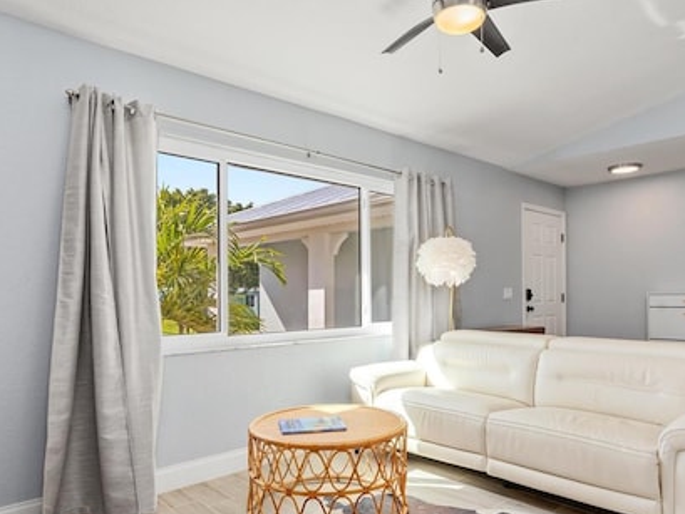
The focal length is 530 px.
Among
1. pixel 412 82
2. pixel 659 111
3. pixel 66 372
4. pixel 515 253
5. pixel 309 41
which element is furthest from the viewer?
pixel 515 253

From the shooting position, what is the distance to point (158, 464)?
119 inches

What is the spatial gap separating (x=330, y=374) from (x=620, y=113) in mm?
3215

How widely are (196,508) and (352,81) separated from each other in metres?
2.72

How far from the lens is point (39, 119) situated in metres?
2.73

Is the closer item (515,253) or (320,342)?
(320,342)

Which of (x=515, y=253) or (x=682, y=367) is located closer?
(x=682, y=367)

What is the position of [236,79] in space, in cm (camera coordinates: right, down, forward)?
(-65, -109, 342)

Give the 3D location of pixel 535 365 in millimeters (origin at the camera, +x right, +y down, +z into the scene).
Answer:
(1204, 680, 3237)

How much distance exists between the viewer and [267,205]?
380 centimetres

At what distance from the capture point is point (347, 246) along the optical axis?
4.33 metres

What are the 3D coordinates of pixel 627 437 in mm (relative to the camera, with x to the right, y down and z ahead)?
(1314, 834, 2355)

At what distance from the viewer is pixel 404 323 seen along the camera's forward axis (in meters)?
4.21

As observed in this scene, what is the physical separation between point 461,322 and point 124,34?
3.42 metres

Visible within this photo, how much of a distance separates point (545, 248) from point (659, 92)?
224 cm

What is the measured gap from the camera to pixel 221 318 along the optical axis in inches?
135

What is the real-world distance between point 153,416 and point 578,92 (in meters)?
3.67

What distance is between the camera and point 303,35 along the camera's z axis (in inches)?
120

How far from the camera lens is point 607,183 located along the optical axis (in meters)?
6.00

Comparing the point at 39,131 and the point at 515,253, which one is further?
the point at 515,253

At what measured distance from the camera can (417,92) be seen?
3.81 metres

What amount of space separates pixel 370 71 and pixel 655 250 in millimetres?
4017

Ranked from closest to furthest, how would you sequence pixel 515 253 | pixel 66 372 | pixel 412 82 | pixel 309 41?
pixel 66 372 → pixel 309 41 → pixel 412 82 → pixel 515 253
